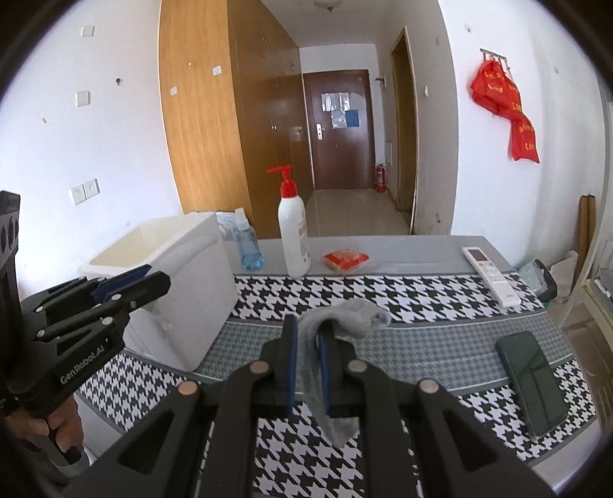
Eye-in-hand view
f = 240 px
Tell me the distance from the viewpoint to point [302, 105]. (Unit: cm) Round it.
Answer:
287
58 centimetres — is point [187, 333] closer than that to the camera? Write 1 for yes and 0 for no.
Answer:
1
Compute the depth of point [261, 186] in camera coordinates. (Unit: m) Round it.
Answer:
1.58
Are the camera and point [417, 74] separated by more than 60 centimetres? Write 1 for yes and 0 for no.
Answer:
1
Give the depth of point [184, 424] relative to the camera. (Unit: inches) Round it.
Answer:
2
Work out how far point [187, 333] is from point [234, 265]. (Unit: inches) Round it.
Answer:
10
